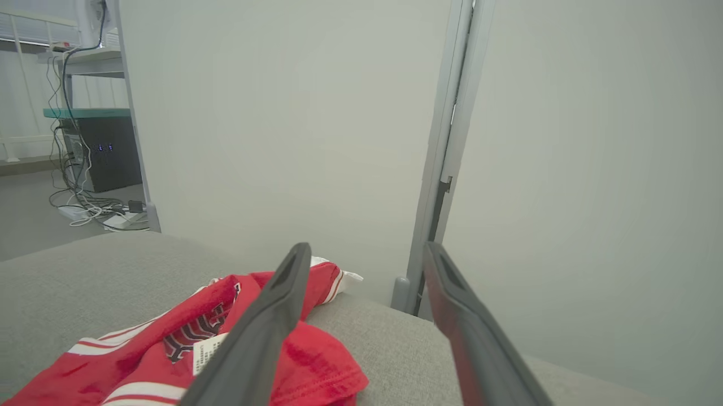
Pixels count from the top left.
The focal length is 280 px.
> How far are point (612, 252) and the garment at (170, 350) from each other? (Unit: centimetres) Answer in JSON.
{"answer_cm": 65.4}
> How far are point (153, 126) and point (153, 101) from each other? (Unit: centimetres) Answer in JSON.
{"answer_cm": 7.8}
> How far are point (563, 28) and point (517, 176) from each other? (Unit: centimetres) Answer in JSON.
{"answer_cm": 23.9}
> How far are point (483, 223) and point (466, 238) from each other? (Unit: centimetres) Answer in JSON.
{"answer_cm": 4.8}
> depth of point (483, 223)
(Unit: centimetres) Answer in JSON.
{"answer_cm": 55.7}
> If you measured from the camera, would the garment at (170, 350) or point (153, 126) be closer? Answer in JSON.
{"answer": "garment at (170, 350)"}
